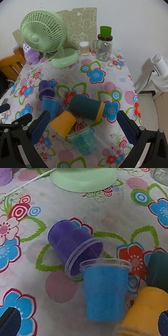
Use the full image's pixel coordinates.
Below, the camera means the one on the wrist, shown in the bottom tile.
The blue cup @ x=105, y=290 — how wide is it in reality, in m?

Just about 0.061 metres.

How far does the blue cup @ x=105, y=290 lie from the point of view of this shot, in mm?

Roughly 215 millimetres from the viewpoint.

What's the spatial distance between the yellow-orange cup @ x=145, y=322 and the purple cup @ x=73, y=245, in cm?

roughly 13.9 centimetres

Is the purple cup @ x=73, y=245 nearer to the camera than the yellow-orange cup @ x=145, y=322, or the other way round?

Going with the yellow-orange cup.

